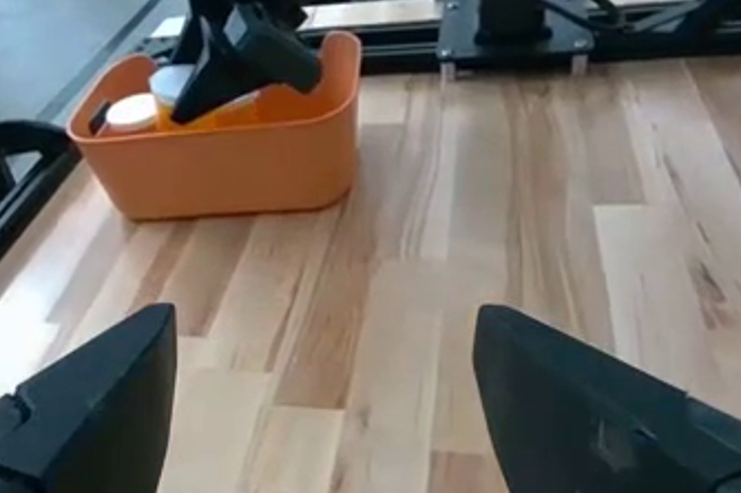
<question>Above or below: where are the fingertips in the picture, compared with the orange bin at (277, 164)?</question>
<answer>below</answer>
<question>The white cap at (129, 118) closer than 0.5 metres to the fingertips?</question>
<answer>yes</answer>
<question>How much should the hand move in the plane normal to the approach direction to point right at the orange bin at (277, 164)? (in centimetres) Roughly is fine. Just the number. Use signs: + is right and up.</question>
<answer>(-1, -7)</answer>
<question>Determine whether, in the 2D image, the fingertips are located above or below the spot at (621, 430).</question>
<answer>above</answer>
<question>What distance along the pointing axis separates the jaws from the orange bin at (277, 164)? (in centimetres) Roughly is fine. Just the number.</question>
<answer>35</answer>
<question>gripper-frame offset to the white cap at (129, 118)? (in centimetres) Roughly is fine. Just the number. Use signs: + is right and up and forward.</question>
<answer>(-12, -5, 41)</answer>
